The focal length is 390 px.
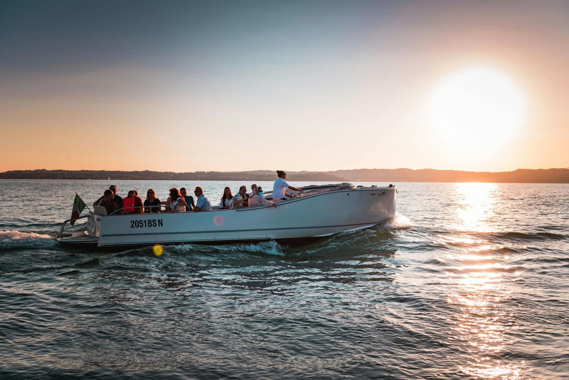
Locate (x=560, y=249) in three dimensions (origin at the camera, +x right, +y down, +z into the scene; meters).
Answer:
(9.49, 2.04, 13.23)

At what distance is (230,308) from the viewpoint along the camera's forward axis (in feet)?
21.4

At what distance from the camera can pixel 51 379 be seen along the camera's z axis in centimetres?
414

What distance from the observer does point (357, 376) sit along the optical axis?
4.26 m

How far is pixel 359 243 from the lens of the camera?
13.1 metres

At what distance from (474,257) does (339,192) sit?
14.9ft

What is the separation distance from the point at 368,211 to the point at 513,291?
6.65 m

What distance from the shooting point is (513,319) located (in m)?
6.05

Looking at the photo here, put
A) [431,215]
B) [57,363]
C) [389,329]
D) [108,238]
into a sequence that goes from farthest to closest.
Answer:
[431,215] > [108,238] > [389,329] > [57,363]

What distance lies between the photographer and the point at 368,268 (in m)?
10.0

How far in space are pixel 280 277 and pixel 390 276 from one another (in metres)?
2.58

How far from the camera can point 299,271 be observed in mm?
9547

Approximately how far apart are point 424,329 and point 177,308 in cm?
398

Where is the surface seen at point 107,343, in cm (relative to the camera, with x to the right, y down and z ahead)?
(-234, 202, 509)

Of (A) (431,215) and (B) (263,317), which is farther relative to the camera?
(A) (431,215)

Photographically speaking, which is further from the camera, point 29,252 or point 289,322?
point 29,252

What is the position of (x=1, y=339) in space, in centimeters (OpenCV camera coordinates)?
(-379, 200, 516)

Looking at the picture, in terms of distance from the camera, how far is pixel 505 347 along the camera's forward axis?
503 centimetres

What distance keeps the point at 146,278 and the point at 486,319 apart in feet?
22.5

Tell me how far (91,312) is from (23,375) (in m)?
2.15

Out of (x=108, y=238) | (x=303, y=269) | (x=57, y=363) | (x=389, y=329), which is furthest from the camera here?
(x=108, y=238)

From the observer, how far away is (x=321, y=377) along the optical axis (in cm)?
422

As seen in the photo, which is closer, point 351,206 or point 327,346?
point 327,346
